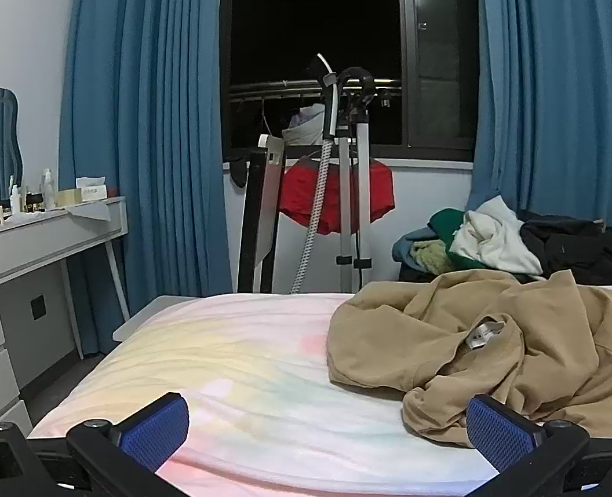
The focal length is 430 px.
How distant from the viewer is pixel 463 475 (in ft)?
0.960

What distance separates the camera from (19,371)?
1459 mm

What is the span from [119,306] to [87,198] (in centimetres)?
51.6

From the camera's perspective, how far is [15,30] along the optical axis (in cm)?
135.4

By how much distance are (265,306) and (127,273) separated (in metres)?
1.441

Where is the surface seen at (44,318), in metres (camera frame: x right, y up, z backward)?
(-1.165, -0.277, -1.666)

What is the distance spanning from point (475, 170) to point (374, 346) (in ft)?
4.615

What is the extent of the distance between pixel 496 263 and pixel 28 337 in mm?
1808

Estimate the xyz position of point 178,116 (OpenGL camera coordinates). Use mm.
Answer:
(-540, 570, -1740)

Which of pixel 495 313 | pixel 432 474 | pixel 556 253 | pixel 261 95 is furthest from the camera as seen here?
pixel 261 95

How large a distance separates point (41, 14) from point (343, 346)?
2.002 m

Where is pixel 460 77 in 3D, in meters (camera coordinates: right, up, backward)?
(0.679, 0.786, -1.772)

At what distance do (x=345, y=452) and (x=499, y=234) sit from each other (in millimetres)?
1104

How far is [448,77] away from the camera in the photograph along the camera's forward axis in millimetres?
1782

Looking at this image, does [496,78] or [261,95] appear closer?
[496,78]

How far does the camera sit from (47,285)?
1691 millimetres

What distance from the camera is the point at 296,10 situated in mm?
1947

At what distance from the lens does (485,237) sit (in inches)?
50.48

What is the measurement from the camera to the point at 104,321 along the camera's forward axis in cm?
188.4

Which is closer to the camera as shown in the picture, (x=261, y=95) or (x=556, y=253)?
(x=556, y=253)

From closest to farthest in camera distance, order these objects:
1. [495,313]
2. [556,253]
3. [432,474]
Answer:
[432,474]
[495,313]
[556,253]

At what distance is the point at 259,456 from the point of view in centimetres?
32.8

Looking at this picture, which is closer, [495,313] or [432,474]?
[432,474]
